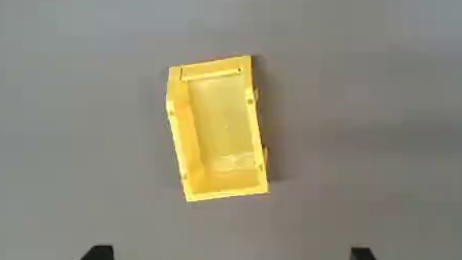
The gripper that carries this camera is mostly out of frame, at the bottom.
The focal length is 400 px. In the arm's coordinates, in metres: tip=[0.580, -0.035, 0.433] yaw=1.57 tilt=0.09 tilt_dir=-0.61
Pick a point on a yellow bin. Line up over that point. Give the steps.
Yellow bin: at (210, 96)
Where the gripper would land: (270, 98)
Offset right in the picture ≈ -0.085 m
Offset up in the picture ≈ 0.005 m
Picture right, in the arm's axes = (cos(yaw), sin(yaw)) = (cos(1.57), sin(1.57)) = (0.001, 1.000)
Picture up, in the arm's axes = (-sin(yaw), cos(yaw)) = (-1.000, 0.001)
Move = offset right × picture right + offset up × picture up = -0.085 × (0.001, 1.000) + 0.005 × (-1.000, 0.001) = (-0.005, -0.085) m
New position = tip + move = (0.580, -0.035) + (-0.005, -0.085) = (0.575, -0.120) m
Length of the move = √((-0.005)² + (-0.085)²) = 0.085 m
Lined up to begin with (within 0.02 m)? 0.085 ≥ 0.02, so no
